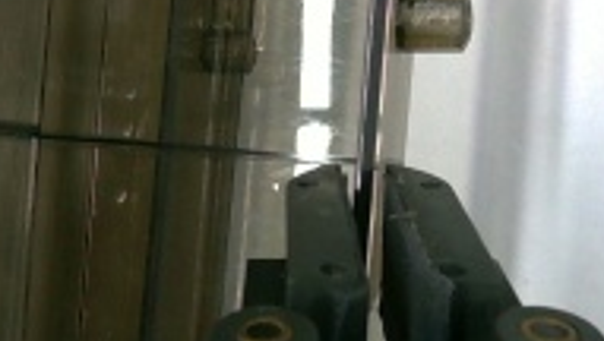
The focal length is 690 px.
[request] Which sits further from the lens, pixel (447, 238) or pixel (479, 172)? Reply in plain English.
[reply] That would be pixel (479, 172).
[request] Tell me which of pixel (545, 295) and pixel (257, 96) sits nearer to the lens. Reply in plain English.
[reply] Pixel (545, 295) sits closer.
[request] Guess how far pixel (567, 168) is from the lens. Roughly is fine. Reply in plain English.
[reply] I'd say 0.15 metres.
